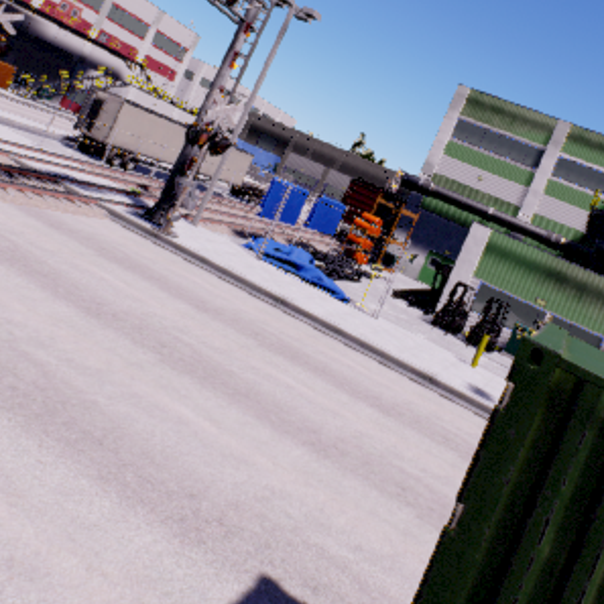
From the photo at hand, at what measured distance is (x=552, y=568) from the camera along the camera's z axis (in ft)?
10.6

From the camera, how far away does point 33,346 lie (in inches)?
413

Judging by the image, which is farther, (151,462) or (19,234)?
(19,234)

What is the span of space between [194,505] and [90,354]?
3823 millimetres

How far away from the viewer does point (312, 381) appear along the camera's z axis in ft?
47.6

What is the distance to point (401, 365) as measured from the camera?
18.8 m

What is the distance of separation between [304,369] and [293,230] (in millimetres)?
28919

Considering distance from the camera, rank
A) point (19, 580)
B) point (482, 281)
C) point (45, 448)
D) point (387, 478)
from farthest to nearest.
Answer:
point (482, 281) > point (387, 478) > point (45, 448) > point (19, 580)

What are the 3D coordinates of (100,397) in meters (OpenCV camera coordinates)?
(-2.69, 1.18, 9.80)

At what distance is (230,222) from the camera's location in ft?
103

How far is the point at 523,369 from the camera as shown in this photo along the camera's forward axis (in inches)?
126

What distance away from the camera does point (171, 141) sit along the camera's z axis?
139ft

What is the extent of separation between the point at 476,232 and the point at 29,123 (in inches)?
1040

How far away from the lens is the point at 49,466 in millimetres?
7797

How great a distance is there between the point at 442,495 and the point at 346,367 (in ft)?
18.7

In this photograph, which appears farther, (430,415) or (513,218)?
(513,218)

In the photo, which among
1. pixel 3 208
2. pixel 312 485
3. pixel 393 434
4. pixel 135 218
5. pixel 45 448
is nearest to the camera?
pixel 45 448

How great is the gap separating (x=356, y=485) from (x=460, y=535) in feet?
24.0

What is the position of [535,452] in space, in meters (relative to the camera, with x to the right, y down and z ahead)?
(1.15, 0.70, 3.25)

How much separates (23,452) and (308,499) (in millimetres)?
3601

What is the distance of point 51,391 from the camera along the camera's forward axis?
940cm

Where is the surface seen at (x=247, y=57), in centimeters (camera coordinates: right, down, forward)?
(-200, -899, 2295)

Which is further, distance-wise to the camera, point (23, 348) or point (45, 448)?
point (23, 348)
